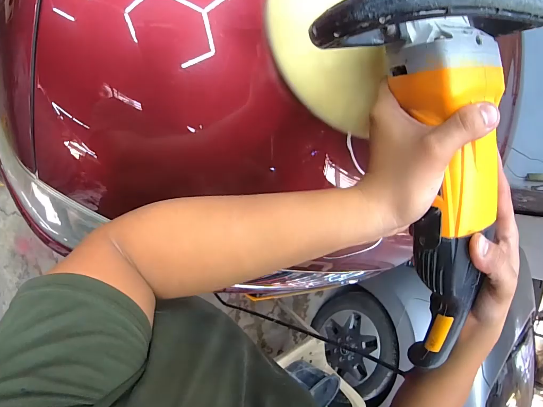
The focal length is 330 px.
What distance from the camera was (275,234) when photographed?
0.255 m

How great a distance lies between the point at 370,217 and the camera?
0.243m

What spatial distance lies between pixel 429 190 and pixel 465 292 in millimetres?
109

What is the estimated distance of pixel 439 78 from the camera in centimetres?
19.4

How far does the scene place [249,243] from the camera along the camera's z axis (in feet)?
0.846

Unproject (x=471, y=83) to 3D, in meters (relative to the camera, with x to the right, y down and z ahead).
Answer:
(0.149, -0.078, 0.191)

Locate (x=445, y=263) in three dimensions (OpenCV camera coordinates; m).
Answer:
(0.149, 0.052, 0.245)

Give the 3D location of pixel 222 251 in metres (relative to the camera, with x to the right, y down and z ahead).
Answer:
(-0.039, 0.039, 0.260)

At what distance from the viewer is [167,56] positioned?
1.536 ft

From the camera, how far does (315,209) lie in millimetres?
253

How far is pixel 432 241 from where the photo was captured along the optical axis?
9.88 inches

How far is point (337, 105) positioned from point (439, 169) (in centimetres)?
13.5

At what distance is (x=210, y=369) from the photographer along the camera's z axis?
0.780 feet

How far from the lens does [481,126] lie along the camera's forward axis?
0.188 m

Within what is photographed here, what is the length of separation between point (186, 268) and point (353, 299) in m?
1.779

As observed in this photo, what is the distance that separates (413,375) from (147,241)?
372mm
